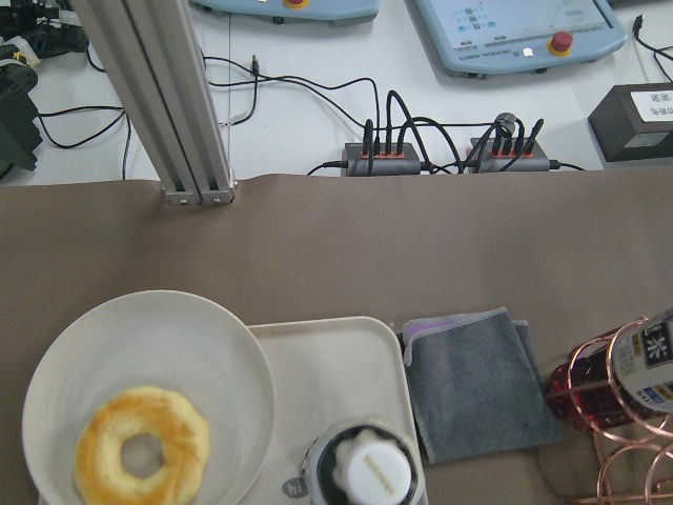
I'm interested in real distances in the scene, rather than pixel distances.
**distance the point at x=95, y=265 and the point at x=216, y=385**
16.9 cm

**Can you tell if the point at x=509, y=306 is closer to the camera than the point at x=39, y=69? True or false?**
true

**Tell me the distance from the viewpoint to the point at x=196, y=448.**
38.4 cm

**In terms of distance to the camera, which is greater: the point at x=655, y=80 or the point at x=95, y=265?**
the point at x=655, y=80

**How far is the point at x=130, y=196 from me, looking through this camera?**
50.0 cm

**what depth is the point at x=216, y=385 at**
42.5 cm

